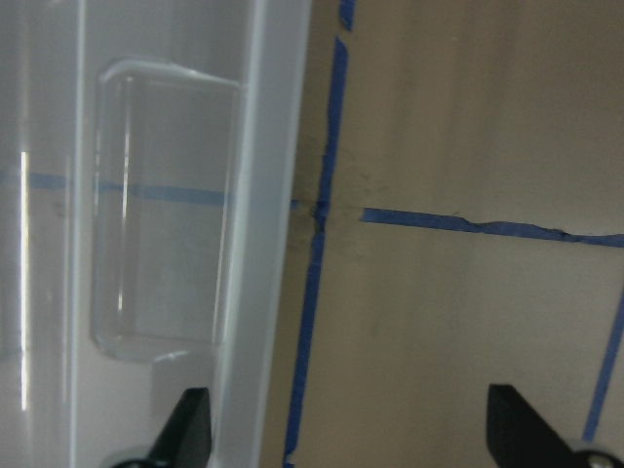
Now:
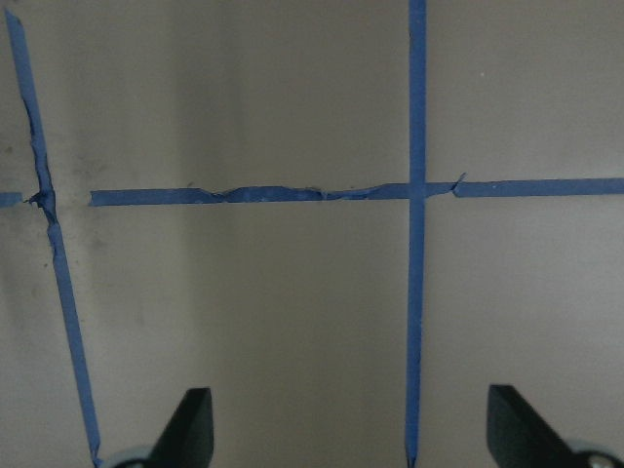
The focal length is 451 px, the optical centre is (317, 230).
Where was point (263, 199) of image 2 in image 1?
[513, 237]
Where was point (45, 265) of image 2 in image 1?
[299, 269]
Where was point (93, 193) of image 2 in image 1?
[366, 210]
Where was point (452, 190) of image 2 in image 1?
out of view
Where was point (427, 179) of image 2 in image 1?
out of view
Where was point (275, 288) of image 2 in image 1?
[501, 315]
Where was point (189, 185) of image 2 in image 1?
[455, 214]
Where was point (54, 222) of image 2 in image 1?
[320, 231]
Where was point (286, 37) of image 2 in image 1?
[568, 106]
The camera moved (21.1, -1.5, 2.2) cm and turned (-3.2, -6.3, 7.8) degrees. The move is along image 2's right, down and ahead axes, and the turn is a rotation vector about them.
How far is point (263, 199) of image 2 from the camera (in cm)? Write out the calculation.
Match in image 1: (513, 237)
Lens distortion: small
Without the rotation = (513, 237) rotated by (3.2, 6.3, -7.8) degrees = (573, 180)
Parallax in x = 573 - 263 = 310 px
Pixels from centre = 573 - 317 = 256 px
Depth = (focal length * move right - pixels from centre * move ahead) / parallax = (451 * 21.1 - 256 * 2.2) / 310 = (9516.1 - 563.2) / 310 = 8952.9 / 310 = 28.9 cm
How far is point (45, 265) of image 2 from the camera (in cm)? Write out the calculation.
Match in image 1: (299, 269)
Lens distortion: small
Without the rotation = (299, 269) rotated by (3.2, 6.3, -7.8) degrees = (352, 243)
Parallax in x = 352 - 45 = 307 px
Pixels from centre = 352 - 317 = 35 px
Depth = (focal length * move right - pixels from centre * move ahead) / parallax = (451 * 21.1 - 35 * 2.2) / 307 = (9516.1 - 77) / 307 = 9439.1 / 307 = 30.7 cm
